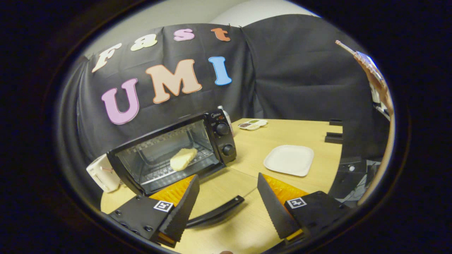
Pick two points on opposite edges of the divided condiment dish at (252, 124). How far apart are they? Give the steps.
Real span: about 16.2 cm
Edges: (238, 124), (265, 124)
Span in pixels = 265 - 238 = 27 px
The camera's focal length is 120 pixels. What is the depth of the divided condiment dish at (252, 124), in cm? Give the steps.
Depth = focal length * real span / span in pixels = 120 * 16.2 / 27 = 72.0 cm
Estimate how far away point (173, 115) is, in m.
0.675
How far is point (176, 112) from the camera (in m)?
0.682
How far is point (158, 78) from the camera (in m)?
0.566
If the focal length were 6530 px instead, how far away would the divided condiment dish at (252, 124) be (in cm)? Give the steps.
Depth = focal length * real span / span in pixels = 6530 * 16.2 / 27 = 3918.0 cm
